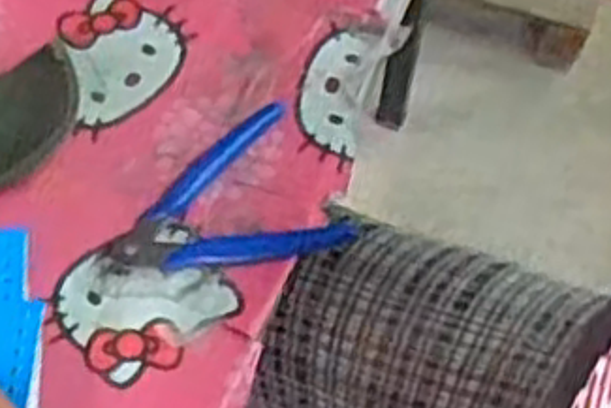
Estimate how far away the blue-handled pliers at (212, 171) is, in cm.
57.8
